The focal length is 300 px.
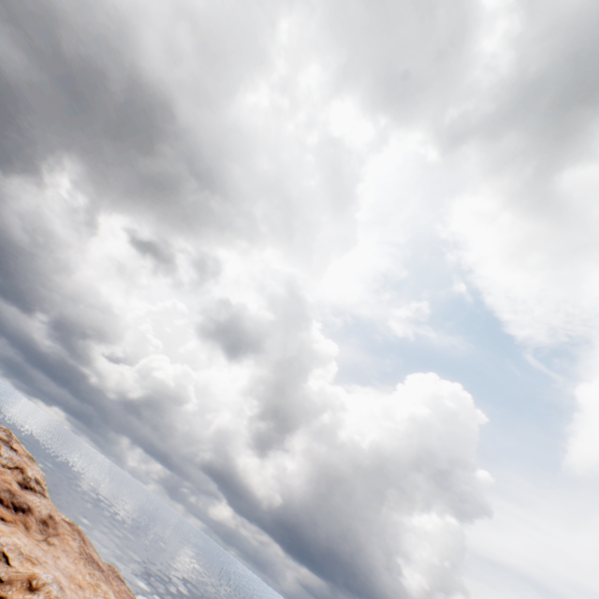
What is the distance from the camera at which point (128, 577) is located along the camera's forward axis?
7694 cm

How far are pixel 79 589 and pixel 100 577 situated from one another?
22.9 feet

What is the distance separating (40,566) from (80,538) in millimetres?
11086

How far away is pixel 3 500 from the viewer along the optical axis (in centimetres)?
3362

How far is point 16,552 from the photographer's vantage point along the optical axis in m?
29.9

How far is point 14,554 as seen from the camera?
97.1 ft

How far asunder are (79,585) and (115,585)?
9812 mm

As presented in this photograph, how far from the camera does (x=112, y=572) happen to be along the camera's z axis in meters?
42.6

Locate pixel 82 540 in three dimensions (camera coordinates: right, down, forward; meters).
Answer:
(-29.32, 32.61, 40.53)

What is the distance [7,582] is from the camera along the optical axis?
25344mm

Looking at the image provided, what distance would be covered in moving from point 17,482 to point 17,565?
18.6 meters

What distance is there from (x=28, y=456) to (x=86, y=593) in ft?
87.9

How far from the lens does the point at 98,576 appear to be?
38094 mm

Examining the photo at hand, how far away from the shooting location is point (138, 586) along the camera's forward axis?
76375 mm

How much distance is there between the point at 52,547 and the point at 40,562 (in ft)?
17.4

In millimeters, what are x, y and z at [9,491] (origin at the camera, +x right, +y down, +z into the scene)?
(-33731, 22396, 34875)

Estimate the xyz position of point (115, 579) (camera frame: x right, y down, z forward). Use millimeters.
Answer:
(-25445, 38783, 41438)

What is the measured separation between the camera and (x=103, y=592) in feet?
117
